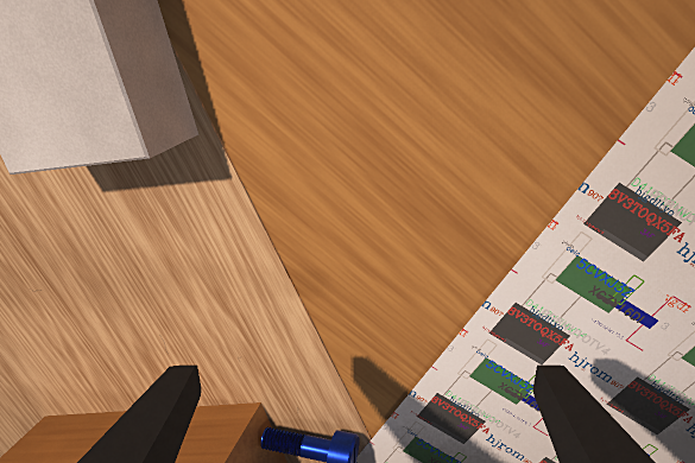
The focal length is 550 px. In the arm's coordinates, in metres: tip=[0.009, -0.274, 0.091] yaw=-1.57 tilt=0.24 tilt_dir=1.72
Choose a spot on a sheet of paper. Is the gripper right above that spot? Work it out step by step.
Sheet of paper: pixel (619, 323)
Where the gripper would land: (406, 276)
Offset right in the picture: about 0.076 m
Offset up in the picture: about -0.009 m
Picture right, in the arm's axes = (cos(yaw), sin(yaw)) = (cos(-1.57), sin(-1.57)) = (0.001, -1.000)
Picture up, in the arm's axes = (-sin(yaw), cos(yaw)) = (1.000, 0.001)
Move = offset right * picture right + offset up * picture up = 0.076 * (0.001, -1.000) + (-0.009) * (1.000, 0.001) = (-0.009, -0.076) m
Target = tip + move = (0.009, -0.274) + (-0.009, -0.076) = (0.000, -0.350) m
Length of the move = sqrt((-0.009)^2 + (-0.076)^2) = 0.077 m
Lined up (within 0.02 m)? 0.077 >= 0.02, so no
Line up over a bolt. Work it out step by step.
Bolt: pixel (316, 449)
Where the gripper would land: (406, 276)
Offset right in the picture: about -0.034 m
Offset up in the picture: about -0.082 m
Picture right, in the arm's axes = (cos(yaw), sin(yaw)) = (cos(-1.57), sin(-1.57)) = (0.001, -1.000)
Picture up, in the arm's axes = (-sin(yaw), cos(yaw)) = (1.000, 0.001)
Move = offset right * picture right + offset up * picture up = -0.034 * (0.001, -1.000) + (-0.082) * (1.000, 0.001) = (-0.082, 0.034) m
Target = tip + move = (0.009, -0.274) + (-0.082, 0.034) = (-0.073, -0.240) m
Length of the move = sqrt((-0.082)^2 + 0.034^2) = 0.089 m
Lined up before moving (within 0.02 m)? 0.089 >= 0.02, so no
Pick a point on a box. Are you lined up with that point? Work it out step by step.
Box: pixel (87, 82)
Where the gripper would land: (406, 276)
Offset right in the picture: about -0.089 m
Offset up in the picture: about 0.069 m
Picture right, in the arm's axes = (cos(yaw), sin(yaw)) = (cos(-1.57), sin(-1.57)) = (0.001, -1.000)
Picture up, in the arm's axes = (-sin(yaw), cos(yaw)) = (1.000, 0.001)
Move = offset right * picture right + offset up * picture up = -0.089 * (0.001, -1.000) + 0.069 * (1.000, 0.001) = (0.069, 0.089) m
Target = tip + move = (0.009, -0.274) + (0.069, 0.089) = (0.078, -0.185) m
Length of the move = sqrt(0.069^2 + 0.089^2) = 0.113 m
Lined up (within 0.02 m)? 0.113 >= 0.02, so no
